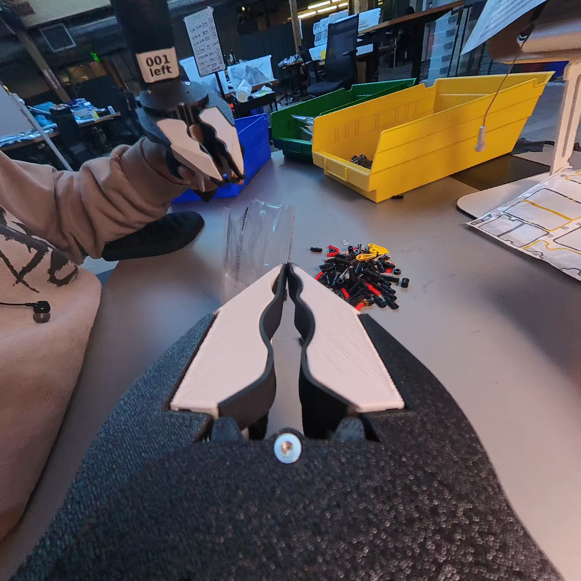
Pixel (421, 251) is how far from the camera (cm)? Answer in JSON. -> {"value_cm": 28.6}
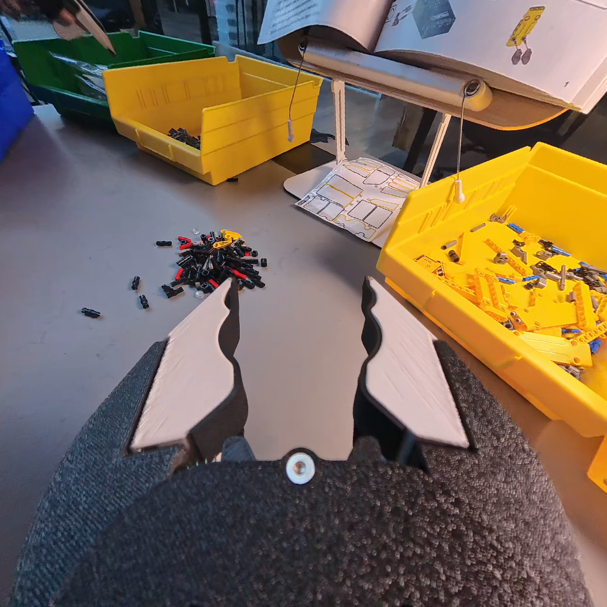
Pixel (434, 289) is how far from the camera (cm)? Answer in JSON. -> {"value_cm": 22.4}
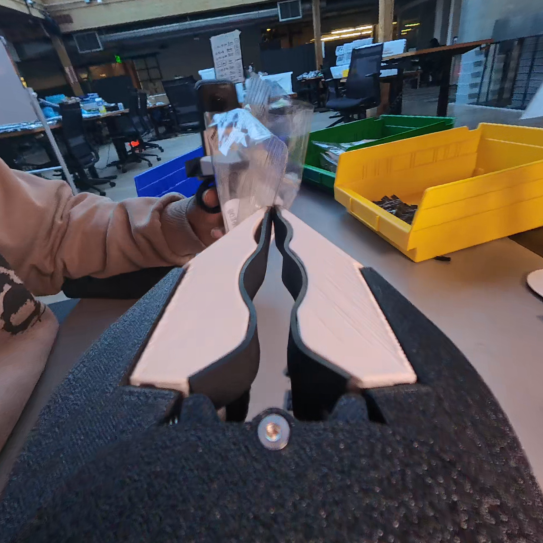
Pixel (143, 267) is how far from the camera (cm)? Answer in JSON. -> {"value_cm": 41.5}
